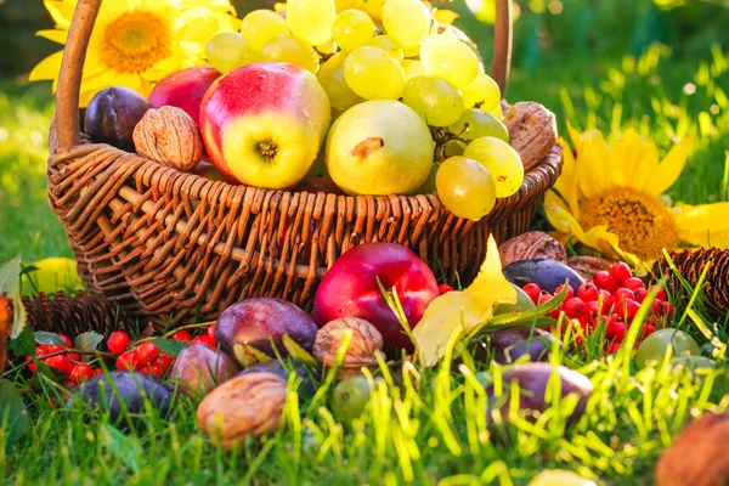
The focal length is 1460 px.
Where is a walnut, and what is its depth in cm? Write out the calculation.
Location: (242, 408)
Edge pixels: (202, 429), (286, 385)
Apparent size = sqrt((286 - 202)**2 + (429 - 385)**2) = 95 px
True size ~ 4.0 cm
Distance = focal length * true size / apparent size = 1460 * 4.0 / 95 = 61.5 cm
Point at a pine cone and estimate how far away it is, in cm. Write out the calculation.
Location: (73, 314)
Edge pixels: (26, 310), (125, 321)
Apparent size = sqrt((125 - 26)**2 + (321 - 310)**2) = 100 px
True size ~ 5.4 cm
Distance = focal length * true size / apparent size = 1460 * 5.4 / 100 = 78.8 cm
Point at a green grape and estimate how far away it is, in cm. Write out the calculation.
Location: (465, 187)
Edge pixels: (444, 162), (486, 214)
Apparent size = sqrt((486 - 444)**2 + (214 - 162)**2) = 67 px
True size ~ 3.4 cm
Distance = focal length * true size / apparent size = 1460 * 3.4 / 67 = 74.1 cm
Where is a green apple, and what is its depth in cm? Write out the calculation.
Location: (379, 150)
Edge pixels: (327, 151), (433, 147)
Apparent size = sqrt((433 - 327)**2 + (151 - 147)**2) = 106 px
True size ~ 5.4 cm
Distance = focal length * true size / apparent size = 1460 * 5.4 / 106 = 74.4 cm
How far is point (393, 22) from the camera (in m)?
0.797
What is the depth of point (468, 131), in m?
0.788
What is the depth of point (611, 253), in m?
0.868
